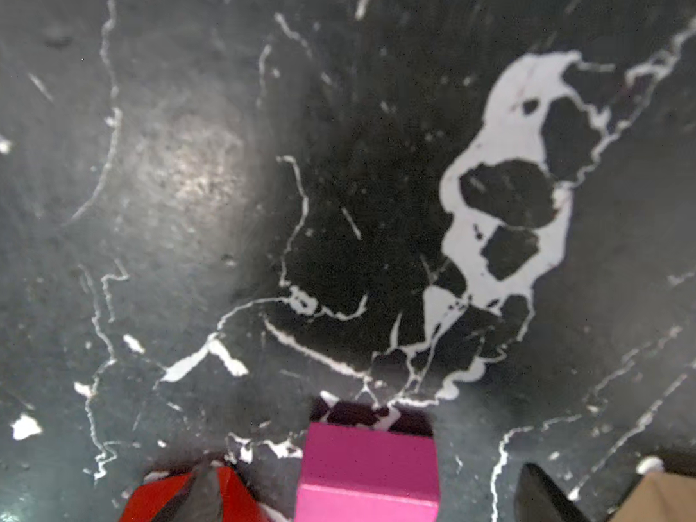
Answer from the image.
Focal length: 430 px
What is the distance that the fingertips are from the magenta cube? Use mm.
4 millimetres
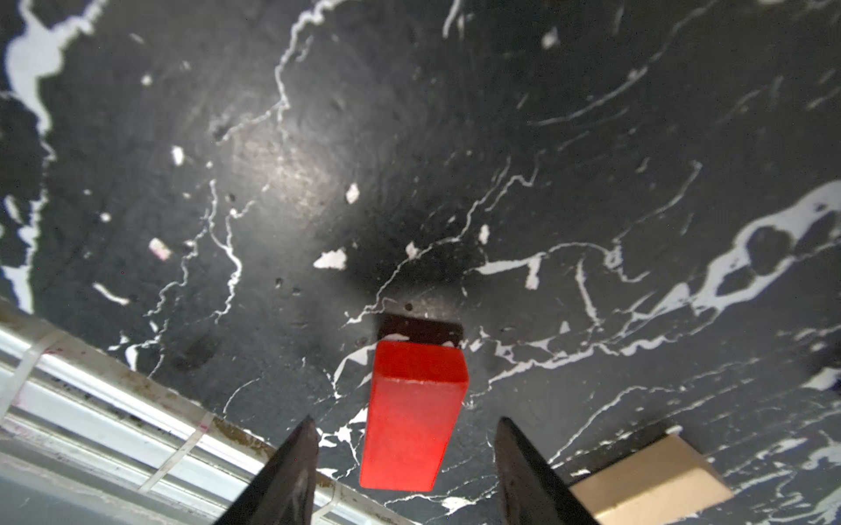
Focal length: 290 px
What is the distance that the fingertips are from the tan bar at (651, 473)? Use mm.
108 millimetres
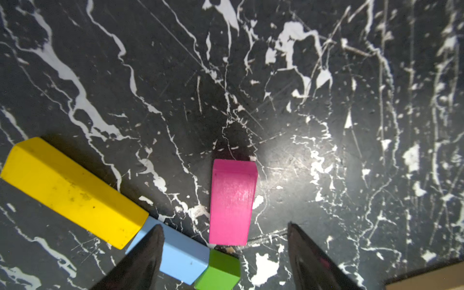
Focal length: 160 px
What is the distance that the fingertips are from the light blue block at (183, 259)? Use mm.
59 millimetres
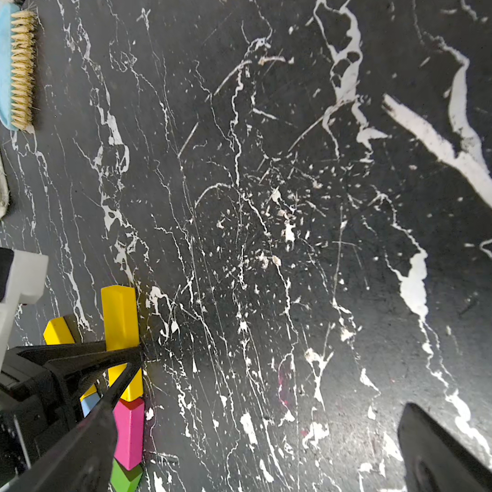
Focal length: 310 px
What is the distance that the fingertips are from the yellow stub at (130, 390)? Use mm.
215 millimetres
